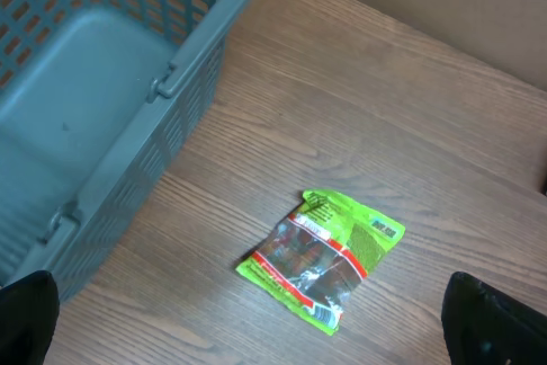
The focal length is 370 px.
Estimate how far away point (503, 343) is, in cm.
6.7
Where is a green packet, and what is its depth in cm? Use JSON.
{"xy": [329, 242], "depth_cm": 44.3}
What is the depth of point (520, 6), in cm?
46.5
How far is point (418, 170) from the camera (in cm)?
51.4
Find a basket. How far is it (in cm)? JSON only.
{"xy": [54, 54], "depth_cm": 50.9}
